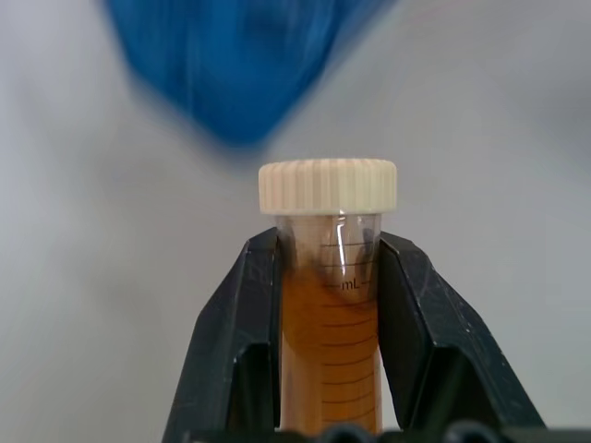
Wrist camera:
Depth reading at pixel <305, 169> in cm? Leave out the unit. 7.9
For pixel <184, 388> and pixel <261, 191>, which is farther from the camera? pixel <261, 191>
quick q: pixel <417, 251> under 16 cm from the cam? Yes.
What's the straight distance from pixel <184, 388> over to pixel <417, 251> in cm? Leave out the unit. 5.5
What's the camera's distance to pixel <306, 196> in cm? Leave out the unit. 8.0
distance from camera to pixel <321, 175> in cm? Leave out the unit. 7.8
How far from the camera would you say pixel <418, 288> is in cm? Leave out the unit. 6.9
